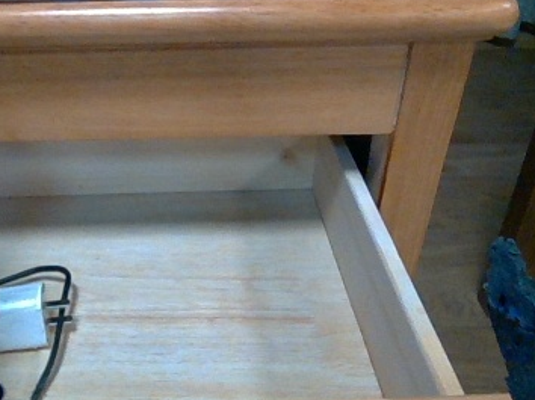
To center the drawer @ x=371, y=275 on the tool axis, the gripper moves 10.3 centimetres to the right and 17.6 centimetres down.
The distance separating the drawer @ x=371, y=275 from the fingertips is 28.2 centimetres.
